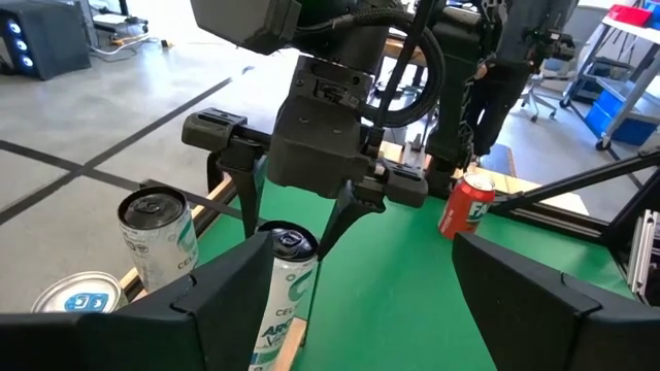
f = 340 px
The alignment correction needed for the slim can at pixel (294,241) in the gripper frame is 4.3 centimetres left and 8.2 centimetres down.
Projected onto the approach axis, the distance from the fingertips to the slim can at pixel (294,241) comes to 15.2 centimetres.
